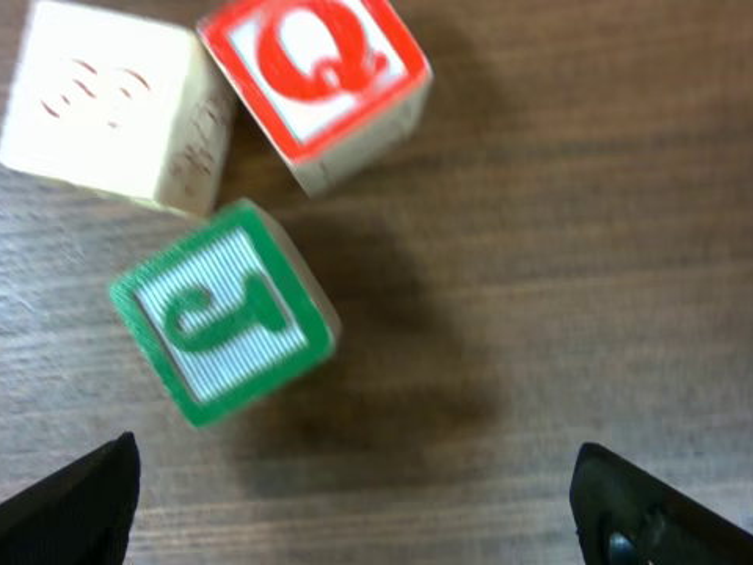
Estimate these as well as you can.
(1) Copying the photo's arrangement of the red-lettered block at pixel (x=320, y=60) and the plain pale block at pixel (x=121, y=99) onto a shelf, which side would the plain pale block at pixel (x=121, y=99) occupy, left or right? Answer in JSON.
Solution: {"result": "left"}
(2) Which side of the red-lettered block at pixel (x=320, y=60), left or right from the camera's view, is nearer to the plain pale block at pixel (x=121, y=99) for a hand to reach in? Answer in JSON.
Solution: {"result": "left"}
